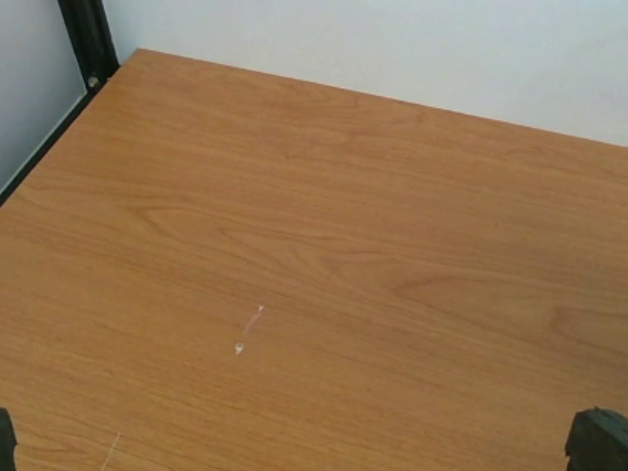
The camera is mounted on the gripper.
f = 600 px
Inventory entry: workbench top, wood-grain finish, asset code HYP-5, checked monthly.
Input: In this picture, how far from the camera is pixel (543, 343), in m?
Output: 0.40 meters
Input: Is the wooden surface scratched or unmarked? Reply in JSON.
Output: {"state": "scratched"}
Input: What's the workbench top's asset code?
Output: The asset code is HYP-5.
Input: What's the as-the-crow-flies distance from the wooden table seen at (386, 291) to pixel (499, 352), in m?
Output: 0.08 meters
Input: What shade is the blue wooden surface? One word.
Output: Brown
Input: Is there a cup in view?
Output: No, there's no cup.
